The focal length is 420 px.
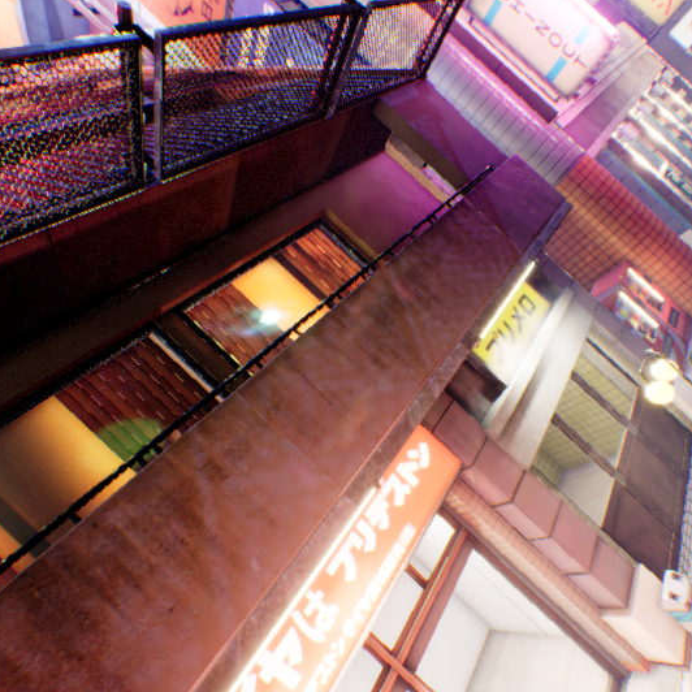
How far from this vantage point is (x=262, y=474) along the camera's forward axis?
9.13ft

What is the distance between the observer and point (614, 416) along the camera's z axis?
6.20m

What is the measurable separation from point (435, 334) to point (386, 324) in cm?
52

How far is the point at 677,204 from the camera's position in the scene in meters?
11.5

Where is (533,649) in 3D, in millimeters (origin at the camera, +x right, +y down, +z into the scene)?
(2902, 4692, 6050)

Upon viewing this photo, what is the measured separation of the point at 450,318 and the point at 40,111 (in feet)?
24.2

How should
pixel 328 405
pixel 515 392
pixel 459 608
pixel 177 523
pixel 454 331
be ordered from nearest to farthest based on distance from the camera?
pixel 177 523 → pixel 328 405 → pixel 454 331 → pixel 515 392 → pixel 459 608

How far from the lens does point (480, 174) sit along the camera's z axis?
597 cm

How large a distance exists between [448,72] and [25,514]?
449 inches

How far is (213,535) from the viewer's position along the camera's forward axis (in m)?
2.50

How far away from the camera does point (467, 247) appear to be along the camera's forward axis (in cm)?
493

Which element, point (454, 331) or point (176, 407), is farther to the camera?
point (176, 407)

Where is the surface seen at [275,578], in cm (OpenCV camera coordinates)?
(-43, 143, 250)

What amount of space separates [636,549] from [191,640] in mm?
5511

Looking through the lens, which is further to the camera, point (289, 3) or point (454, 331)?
point (289, 3)

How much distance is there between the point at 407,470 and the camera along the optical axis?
434 cm

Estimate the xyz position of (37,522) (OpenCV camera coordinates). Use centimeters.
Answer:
(-280, 161, 379)

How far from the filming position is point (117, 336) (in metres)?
4.27

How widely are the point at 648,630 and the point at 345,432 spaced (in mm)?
4297

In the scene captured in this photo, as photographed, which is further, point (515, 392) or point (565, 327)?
point (565, 327)

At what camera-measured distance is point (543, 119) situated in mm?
10015

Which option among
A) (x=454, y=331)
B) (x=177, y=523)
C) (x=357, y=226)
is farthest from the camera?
(x=357, y=226)

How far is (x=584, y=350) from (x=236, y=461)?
6523 mm
